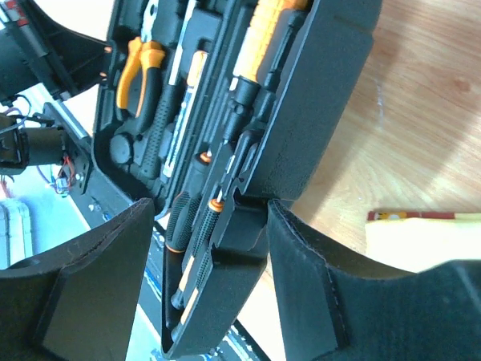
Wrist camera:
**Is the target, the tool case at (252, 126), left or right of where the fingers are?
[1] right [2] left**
1

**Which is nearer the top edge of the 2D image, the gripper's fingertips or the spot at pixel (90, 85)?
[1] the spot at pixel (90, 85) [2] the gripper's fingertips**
1

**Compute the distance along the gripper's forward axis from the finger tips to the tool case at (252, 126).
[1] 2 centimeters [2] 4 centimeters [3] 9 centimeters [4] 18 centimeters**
2

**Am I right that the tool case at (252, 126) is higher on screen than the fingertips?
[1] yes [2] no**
1

